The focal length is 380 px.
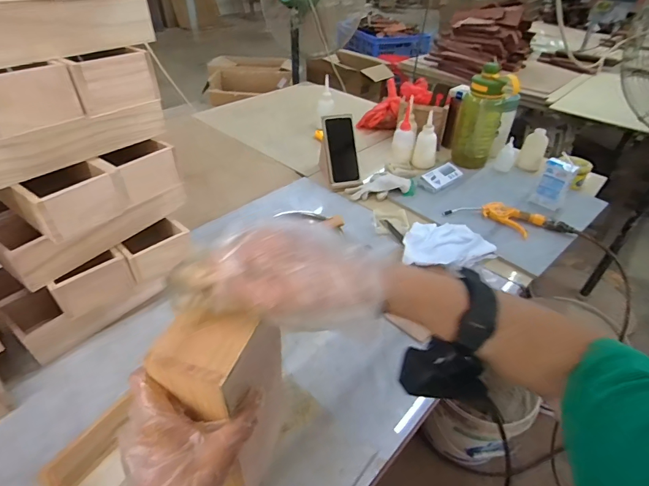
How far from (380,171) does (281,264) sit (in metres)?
0.86

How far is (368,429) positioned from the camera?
518 millimetres

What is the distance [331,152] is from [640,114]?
1.07 m

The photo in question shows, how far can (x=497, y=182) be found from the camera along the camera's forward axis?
1083 mm

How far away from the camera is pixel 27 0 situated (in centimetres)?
42.3

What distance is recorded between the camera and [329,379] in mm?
542

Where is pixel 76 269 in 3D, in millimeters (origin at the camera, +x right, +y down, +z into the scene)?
(-368, 38, 571)

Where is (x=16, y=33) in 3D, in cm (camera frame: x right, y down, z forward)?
(-34.6, -23.7, 43.2)

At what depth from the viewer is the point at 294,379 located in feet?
1.86

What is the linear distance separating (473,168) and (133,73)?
92.8cm

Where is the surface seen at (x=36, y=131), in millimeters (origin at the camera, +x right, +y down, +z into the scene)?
(-358, -140, 478)

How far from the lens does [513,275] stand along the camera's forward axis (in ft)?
2.48

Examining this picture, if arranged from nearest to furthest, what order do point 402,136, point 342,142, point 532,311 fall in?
point 532,311, point 342,142, point 402,136

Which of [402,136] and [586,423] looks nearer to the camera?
[586,423]

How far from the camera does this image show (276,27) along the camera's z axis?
207.7 centimetres

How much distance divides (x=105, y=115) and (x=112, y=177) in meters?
0.08

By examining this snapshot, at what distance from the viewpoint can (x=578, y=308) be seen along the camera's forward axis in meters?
1.29

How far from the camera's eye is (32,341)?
55.8 centimetres

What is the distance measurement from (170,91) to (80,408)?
3.922 ft

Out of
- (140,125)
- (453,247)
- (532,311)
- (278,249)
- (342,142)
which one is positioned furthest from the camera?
(342,142)

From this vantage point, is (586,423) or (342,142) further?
(342,142)

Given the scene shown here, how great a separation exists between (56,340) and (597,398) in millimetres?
668

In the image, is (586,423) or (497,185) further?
(497,185)
